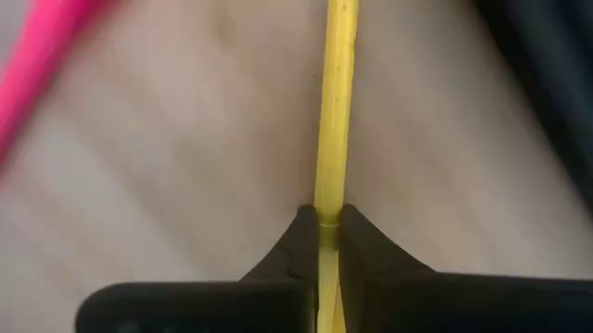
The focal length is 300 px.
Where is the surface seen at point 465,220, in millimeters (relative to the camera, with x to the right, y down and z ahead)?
(65, 20, 112)

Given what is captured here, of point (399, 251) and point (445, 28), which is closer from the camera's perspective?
point (399, 251)

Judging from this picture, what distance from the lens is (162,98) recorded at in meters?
0.105

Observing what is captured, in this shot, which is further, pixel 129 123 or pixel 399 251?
pixel 129 123

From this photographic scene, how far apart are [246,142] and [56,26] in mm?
71

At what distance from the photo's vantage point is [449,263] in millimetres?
117

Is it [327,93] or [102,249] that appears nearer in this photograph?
[327,93]

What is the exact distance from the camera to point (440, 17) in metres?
0.094

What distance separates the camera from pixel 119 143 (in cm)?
11.0

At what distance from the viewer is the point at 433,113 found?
10.2cm

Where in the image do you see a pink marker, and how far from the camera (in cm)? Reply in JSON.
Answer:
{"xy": [42, 50], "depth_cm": 9.8}

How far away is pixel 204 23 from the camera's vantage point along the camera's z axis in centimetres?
9.8

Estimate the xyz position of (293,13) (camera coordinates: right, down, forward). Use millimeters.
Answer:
(0, -50, 96)

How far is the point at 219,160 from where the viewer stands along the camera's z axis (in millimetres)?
111

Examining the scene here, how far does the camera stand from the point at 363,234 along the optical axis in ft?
0.267

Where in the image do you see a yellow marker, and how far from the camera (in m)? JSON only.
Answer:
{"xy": [334, 121], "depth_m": 0.096}

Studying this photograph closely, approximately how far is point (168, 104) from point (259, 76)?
1.35 inches

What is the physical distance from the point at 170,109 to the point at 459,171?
0.106 metres

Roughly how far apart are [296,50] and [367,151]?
0.139 feet
